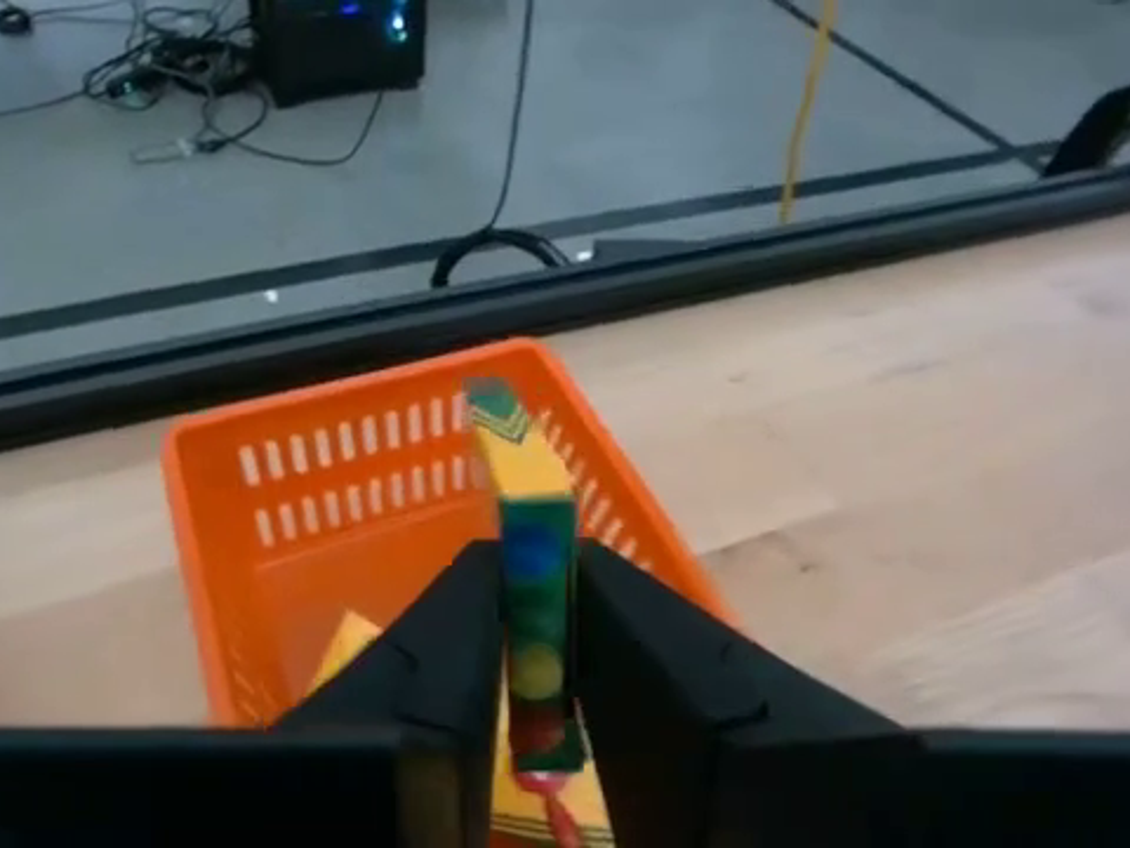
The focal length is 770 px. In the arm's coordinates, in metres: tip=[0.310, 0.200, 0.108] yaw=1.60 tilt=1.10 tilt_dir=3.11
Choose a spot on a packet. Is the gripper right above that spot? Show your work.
Packet: pixel (521, 566)
Spot straight below the gripper: (529, 564)
Gap right in the image ≈ -0.004 m
Gap up in the image ≈ -0.009 m
Image right, in the arm's axes = (cos(yaw), sin(yaw)) = (cos(1.60), sin(1.60)) = (-0.029, 1.000)
Image up, in the arm's axes = (-sin(yaw), cos(yaw)) = (-1.000, -0.029)
Move = gap right · image right + gap up · image up = -0.004 · (-0.029, 1.000) + (-0.009) · (-1.000, -0.029) = (0.009, -0.004) m
Target = tip + move = (0.310, 0.200) + (0.009, -0.004) = (0.319, 0.196) m
Length of the move = √(0.009² + (-0.004)²) = 0.010 m
Lined up (within 0.02 m)? 0.010 < 0.02, so yes
